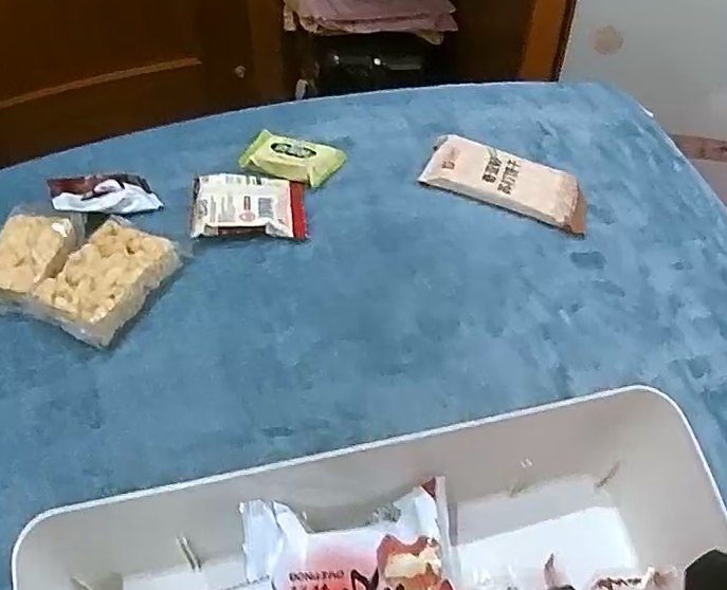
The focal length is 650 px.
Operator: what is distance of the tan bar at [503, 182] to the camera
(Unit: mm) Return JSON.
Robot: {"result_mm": 500}
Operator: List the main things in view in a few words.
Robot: Wrapped snacks, white bin, blue-covered table
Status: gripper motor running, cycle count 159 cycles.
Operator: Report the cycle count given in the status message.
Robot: 159 cycles
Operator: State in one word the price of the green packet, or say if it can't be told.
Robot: Unknown
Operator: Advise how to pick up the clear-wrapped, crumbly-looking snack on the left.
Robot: Grip it gently to avoid crushing it.
